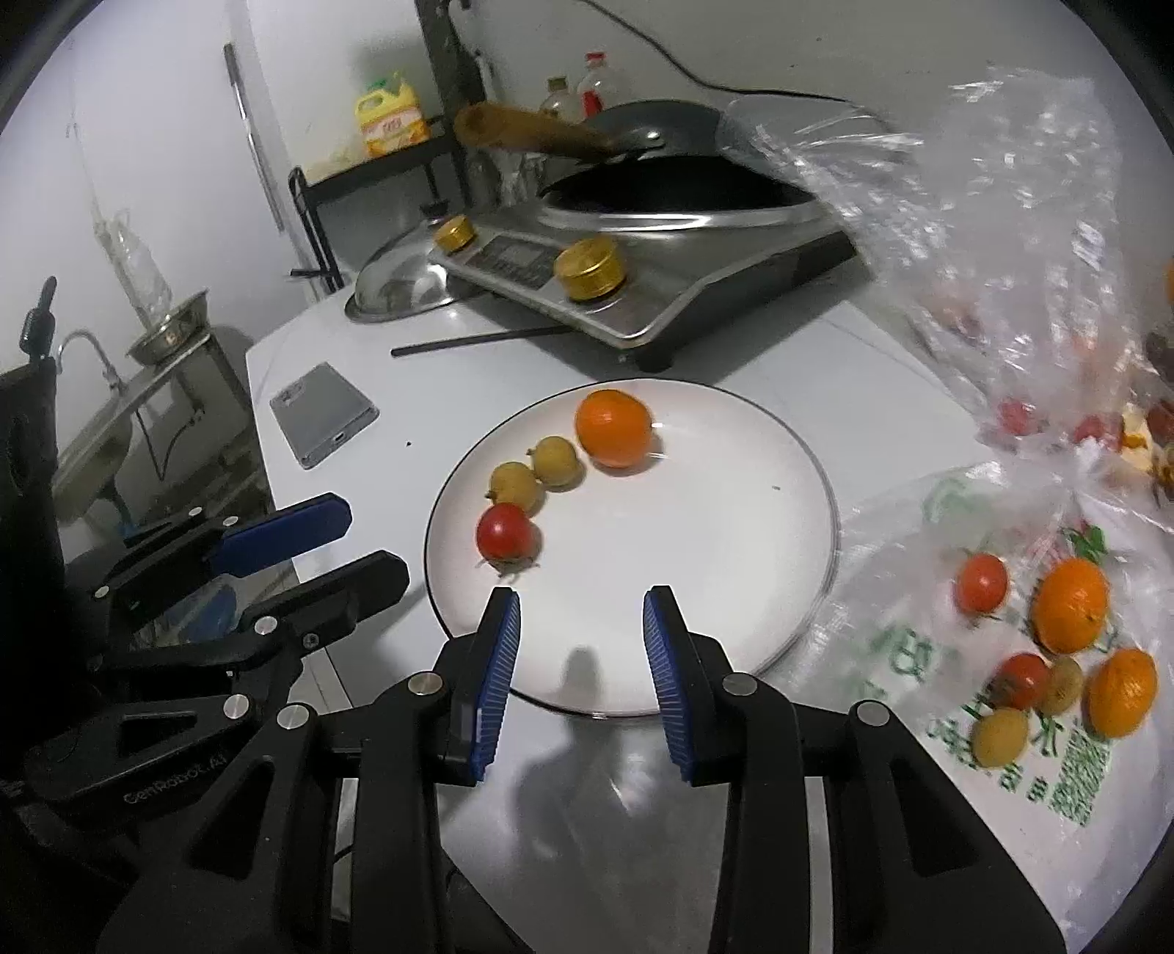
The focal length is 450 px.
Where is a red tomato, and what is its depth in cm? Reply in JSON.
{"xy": [507, 538], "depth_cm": 19.1}
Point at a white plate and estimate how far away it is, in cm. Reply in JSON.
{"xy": [727, 518], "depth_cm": 20.2}
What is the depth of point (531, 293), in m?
0.28
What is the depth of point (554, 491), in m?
0.23
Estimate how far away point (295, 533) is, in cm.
14.3
